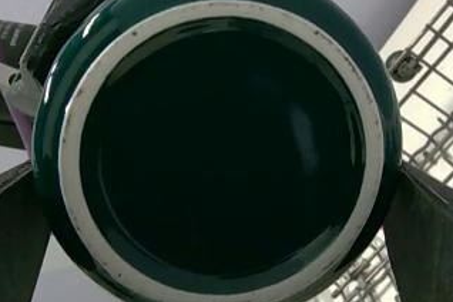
how wide the dark teal mug at pixel [217, 144] is? Answer: Around 7.8 cm.
What's the z-distance of the dark teal mug at pixel [217, 144] from the camera? Answer: Around 12.1 cm.
